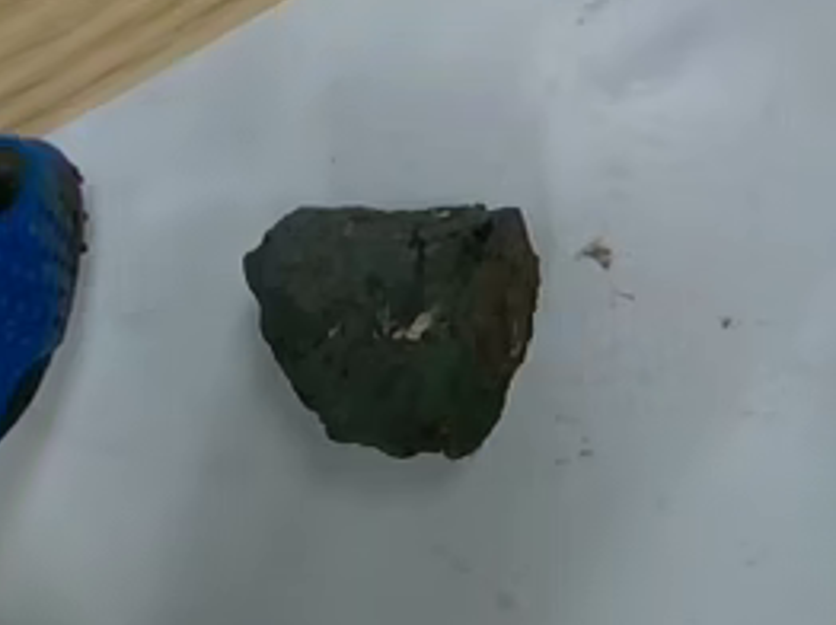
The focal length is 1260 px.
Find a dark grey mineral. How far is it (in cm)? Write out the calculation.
Position in the image: (394, 320)
Edge pixels: (263, 331), (531, 331)
Apparent size = 531 - 263 = 268 px
Physical size ~ 2.5 cm
Distance from the camera = focal length * physical size / apparent size = 1260 * 2.5 / 268 = 11.8 cm
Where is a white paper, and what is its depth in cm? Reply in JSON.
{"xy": [808, 4], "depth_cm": 12.4}
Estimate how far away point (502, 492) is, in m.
0.13
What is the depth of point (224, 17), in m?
0.12
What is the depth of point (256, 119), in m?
0.12
